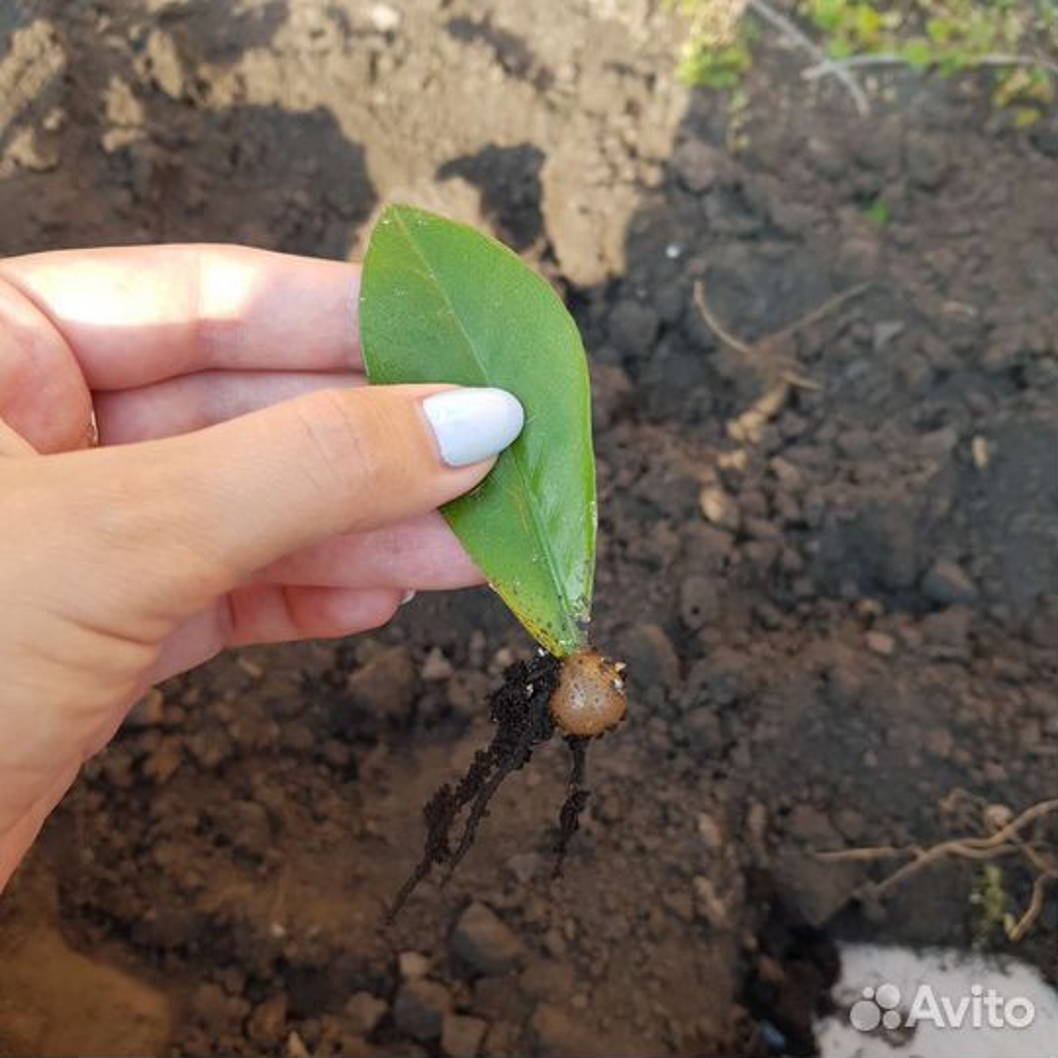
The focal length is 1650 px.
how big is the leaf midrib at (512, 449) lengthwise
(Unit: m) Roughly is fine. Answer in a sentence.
A ruler laid along the leaf midrib at (512, 449) would read about 0.07 meters.
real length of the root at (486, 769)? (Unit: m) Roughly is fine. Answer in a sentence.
The length of the root at (486, 769) is about 0.05 meters.
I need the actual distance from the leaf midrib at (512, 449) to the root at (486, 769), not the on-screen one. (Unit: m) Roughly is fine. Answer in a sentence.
The Euclidean distance from the leaf midrib at (512, 449) to the root at (486, 769) measures 0.05 meters.
